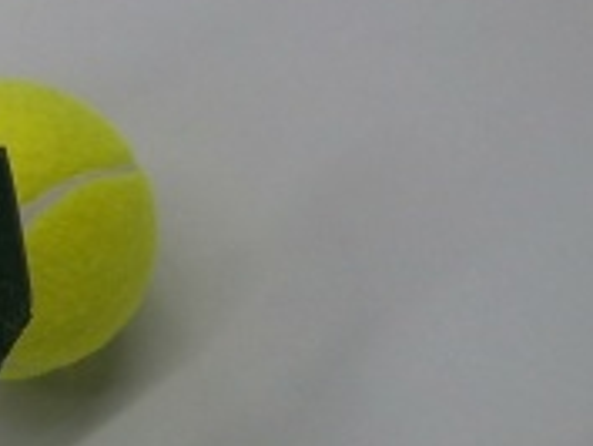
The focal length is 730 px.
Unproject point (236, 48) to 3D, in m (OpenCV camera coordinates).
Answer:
(-0.020, -0.057, 0.242)

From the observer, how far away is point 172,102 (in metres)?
0.229

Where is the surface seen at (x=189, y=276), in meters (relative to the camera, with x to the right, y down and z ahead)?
(-0.029, 0.015, 0.199)

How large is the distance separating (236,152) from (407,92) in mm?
61

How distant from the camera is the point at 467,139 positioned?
230 mm

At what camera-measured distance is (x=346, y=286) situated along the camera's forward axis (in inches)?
7.91

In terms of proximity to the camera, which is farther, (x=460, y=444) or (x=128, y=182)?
(x=460, y=444)

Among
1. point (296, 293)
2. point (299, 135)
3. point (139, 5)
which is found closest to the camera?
point (296, 293)

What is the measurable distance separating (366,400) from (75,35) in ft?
0.490

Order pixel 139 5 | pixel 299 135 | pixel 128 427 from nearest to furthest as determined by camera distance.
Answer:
pixel 128 427
pixel 299 135
pixel 139 5

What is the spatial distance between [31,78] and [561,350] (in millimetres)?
177

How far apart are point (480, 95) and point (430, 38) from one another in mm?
28

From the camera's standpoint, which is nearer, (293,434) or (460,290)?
(293,434)

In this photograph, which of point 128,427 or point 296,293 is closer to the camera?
point 128,427

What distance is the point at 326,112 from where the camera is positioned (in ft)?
0.759

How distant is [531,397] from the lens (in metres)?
0.191

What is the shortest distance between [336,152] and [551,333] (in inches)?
3.22

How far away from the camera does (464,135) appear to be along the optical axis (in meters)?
0.231

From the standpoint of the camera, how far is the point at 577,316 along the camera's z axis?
0.203 metres

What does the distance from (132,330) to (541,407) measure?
0.109m

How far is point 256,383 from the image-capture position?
185 millimetres

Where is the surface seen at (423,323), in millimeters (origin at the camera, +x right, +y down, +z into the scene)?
(35, 28, 198)

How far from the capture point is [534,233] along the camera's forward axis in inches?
8.49
